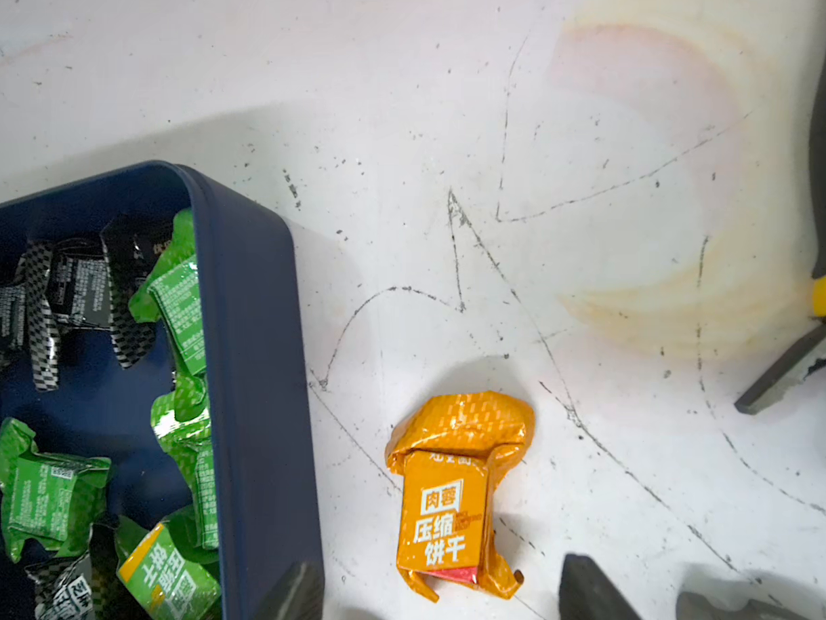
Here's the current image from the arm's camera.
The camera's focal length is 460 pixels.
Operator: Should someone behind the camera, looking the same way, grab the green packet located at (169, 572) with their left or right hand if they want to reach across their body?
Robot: Right
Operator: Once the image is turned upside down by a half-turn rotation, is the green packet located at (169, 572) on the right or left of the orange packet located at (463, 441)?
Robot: Right
